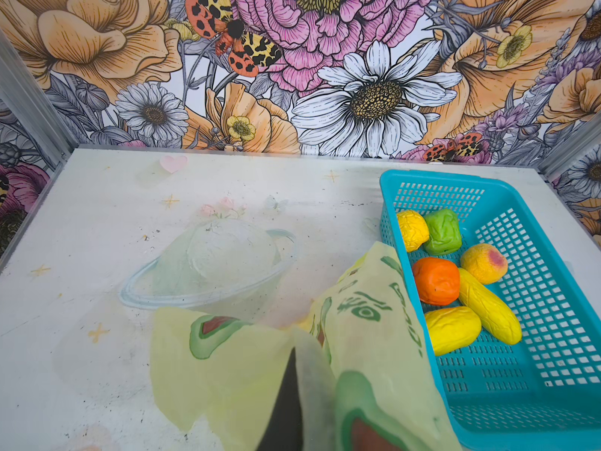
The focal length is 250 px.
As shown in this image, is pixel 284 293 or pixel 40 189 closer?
pixel 284 293

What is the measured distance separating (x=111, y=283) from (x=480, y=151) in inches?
33.16

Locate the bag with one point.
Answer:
(376, 305)

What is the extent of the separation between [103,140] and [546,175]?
1136 mm

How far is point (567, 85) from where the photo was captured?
0.514 meters

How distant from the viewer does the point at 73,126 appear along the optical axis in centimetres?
51.6

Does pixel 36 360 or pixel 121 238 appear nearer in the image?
pixel 36 360

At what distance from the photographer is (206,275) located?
409 millimetres

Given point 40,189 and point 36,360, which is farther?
point 40,189

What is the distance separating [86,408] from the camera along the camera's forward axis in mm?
308

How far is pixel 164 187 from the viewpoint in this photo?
490 mm

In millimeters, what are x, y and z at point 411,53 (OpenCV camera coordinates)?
(202, -293, 445)

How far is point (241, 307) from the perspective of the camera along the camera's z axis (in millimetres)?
389

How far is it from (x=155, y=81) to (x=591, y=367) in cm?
77.9

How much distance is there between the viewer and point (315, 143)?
0.590 metres

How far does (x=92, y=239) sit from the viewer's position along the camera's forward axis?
417 mm

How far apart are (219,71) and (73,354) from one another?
45.3cm

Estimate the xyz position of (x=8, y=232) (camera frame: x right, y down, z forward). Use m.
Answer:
(-0.494, 0.011, 0.440)
